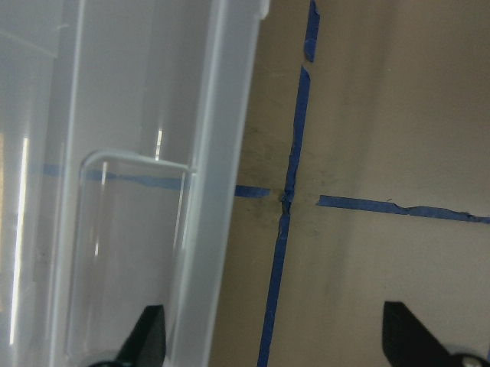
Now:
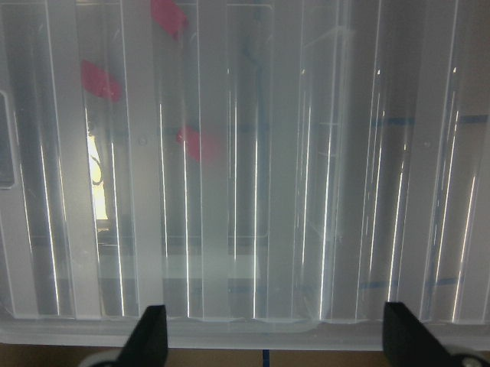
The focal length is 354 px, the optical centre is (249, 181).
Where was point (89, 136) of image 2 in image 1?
out of view
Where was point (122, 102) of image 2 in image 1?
out of view
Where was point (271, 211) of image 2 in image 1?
out of view
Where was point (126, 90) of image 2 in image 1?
out of view
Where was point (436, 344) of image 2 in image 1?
on the gripper
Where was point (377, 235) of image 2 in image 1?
out of view
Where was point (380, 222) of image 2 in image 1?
out of view
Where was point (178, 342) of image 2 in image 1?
out of view
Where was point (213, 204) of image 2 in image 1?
out of view
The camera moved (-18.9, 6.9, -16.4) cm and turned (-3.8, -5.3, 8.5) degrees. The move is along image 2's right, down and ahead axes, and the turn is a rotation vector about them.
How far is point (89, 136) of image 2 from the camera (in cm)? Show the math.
In image 1: out of view, so can't triangulate
Depth by eye ≈ 30.8 cm
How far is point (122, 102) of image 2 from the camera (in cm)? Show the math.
In image 1: out of view, so can't triangulate
Depth by eye ≈ 30.3 cm
